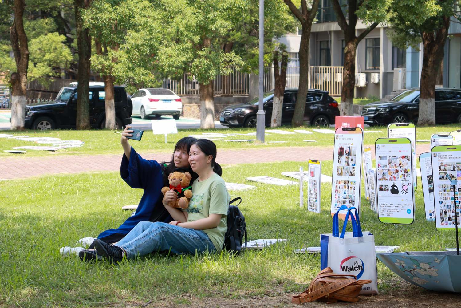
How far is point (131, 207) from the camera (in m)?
14.102
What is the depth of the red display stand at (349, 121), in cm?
1410.2
